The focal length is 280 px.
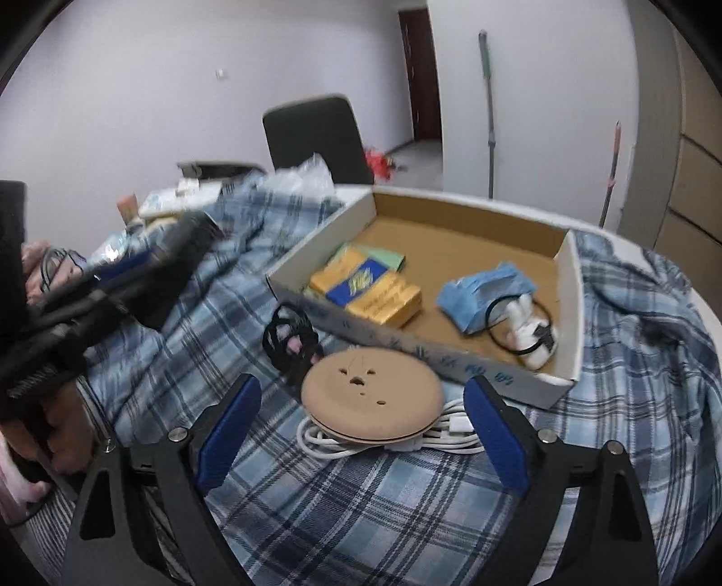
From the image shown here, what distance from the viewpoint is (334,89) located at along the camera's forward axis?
200.5 centimetres

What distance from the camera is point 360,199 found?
0.306 meters

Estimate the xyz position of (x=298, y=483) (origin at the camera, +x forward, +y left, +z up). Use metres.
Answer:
(0.136, 0.037, -0.109)

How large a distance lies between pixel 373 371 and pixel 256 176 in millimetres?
468

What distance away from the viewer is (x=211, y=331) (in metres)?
0.232

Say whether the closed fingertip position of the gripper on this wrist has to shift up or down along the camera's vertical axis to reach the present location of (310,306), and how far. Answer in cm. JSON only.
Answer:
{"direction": "up", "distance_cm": 3.2}

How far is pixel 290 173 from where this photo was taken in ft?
1.315

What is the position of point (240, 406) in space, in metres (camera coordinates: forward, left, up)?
(0.088, 0.043, -0.038)

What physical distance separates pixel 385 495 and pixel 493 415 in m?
0.090

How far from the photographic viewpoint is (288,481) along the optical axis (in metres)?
0.138

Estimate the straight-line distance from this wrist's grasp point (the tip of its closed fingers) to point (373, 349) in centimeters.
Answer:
5.2

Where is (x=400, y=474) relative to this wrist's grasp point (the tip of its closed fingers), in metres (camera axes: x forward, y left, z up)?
(0.008, -0.022, -0.064)

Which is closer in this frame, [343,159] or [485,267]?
[485,267]

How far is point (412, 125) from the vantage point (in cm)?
341.4

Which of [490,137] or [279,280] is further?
[490,137]

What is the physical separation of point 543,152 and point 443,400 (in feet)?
4.201

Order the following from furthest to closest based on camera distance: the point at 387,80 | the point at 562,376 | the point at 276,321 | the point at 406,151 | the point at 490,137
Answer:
the point at 406,151 > the point at 387,80 > the point at 490,137 > the point at 276,321 > the point at 562,376

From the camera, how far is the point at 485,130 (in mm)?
981

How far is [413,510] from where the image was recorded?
0.119 meters

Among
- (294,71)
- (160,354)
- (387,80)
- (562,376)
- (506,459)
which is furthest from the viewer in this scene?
(387,80)

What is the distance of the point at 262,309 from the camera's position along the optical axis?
259mm

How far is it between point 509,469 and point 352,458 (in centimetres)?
10.7

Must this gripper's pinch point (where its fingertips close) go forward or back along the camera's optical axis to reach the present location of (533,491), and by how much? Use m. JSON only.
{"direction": "back", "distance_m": 0.083}

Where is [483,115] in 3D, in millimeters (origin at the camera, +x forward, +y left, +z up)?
(937, -547, 827)

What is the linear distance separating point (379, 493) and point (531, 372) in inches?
4.33

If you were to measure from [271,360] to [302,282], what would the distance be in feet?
0.289

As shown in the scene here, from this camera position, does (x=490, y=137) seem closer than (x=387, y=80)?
Yes
